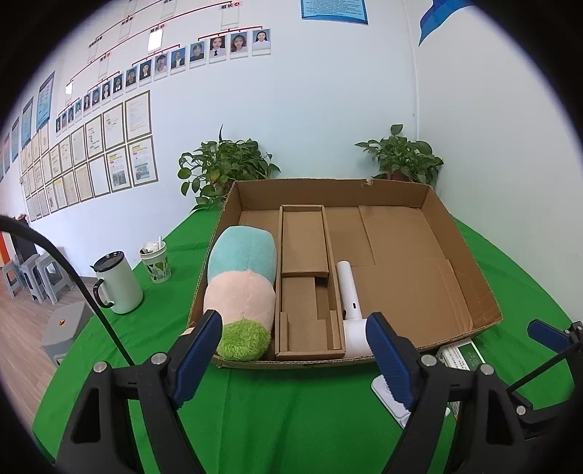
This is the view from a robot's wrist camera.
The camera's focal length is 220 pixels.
If I'm looking through this camera, how far away is point 183,315 (centimeters)? Answer in JSON. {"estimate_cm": 35.9}
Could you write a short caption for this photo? A robot gripper faces an open cardboard box holding a soft toy and a white object, with potted plants behind it.
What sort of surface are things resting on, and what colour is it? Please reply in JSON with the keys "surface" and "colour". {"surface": "cloth-covered table", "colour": "green"}
From the black lid at 109,262, how far is the shallow cardboard box at 470,276 (centimeters)? Answer in JSON. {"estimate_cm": 67.4}
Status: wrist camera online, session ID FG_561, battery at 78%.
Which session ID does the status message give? The session ID is FG_561.
Tell me how far it is between the cardboard divider at 310,284 and the pastel plush toy at 240,284. Use centimeters. Answer in JSON. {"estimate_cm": 11.3}
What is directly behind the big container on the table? Two leafy green potted plants are behind it.
